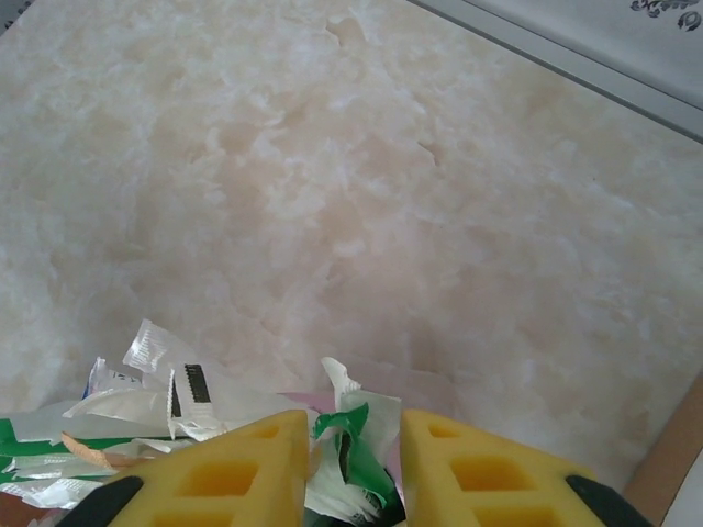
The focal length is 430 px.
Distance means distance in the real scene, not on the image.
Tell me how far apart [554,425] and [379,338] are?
132 mm

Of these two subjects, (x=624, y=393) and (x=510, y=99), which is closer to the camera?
(x=624, y=393)

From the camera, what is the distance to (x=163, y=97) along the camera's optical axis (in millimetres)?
427

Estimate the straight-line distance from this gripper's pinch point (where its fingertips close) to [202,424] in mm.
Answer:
33

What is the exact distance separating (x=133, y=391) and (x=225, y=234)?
276 millimetres

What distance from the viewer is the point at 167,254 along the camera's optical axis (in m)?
0.380

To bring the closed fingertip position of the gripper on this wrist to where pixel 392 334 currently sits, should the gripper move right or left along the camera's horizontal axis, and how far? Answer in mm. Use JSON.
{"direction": "right", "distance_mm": 30}

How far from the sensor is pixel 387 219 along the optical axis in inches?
13.69

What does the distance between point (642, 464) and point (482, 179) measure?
22.2 cm

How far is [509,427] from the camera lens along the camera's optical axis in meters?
0.292

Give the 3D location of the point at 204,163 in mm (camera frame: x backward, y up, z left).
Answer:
(-397, 97, 135)

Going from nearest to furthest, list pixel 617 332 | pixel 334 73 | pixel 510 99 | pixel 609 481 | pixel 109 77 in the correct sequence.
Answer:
pixel 609 481
pixel 617 332
pixel 510 99
pixel 334 73
pixel 109 77

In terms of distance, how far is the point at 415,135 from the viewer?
36.2cm

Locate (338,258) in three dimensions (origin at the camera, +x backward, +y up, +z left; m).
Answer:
(-0.347, 0.008, 0.010)

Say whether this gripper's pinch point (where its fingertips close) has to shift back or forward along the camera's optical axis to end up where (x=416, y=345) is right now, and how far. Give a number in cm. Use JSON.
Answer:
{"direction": "forward", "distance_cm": 22.5}

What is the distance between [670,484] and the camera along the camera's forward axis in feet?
0.779

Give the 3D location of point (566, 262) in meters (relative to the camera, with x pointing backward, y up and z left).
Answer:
(-0.312, 0.004, -0.156)

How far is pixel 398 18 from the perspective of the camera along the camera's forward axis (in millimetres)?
396

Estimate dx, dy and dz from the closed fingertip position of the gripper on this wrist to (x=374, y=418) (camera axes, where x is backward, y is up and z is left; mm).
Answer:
(-15, -2, -5)

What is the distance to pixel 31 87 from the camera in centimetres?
46.8

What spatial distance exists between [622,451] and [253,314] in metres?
0.277

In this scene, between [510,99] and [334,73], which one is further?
[334,73]

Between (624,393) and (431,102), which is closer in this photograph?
(624,393)

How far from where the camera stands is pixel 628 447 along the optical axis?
0.275 m

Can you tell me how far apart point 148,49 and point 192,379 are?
0.466 m

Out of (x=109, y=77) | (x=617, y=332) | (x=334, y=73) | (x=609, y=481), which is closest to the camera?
(x=609, y=481)

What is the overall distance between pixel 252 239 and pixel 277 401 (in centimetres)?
26.3
